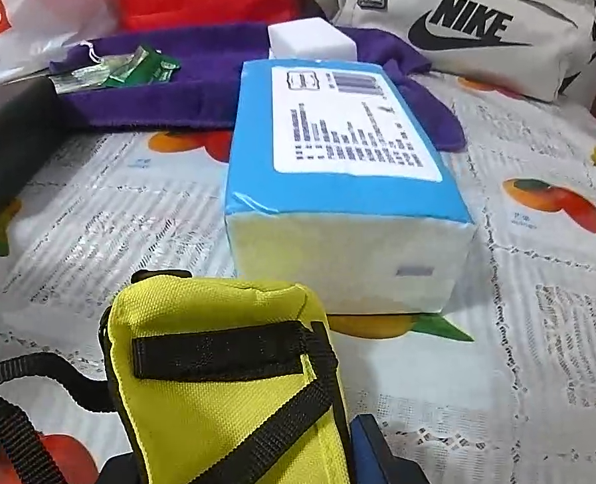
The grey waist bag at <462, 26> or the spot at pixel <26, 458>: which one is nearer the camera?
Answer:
The spot at pixel <26, 458>.
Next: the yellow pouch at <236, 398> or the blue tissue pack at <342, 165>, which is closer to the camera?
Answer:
The yellow pouch.
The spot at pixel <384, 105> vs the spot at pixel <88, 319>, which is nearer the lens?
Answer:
The spot at pixel <88, 319>.
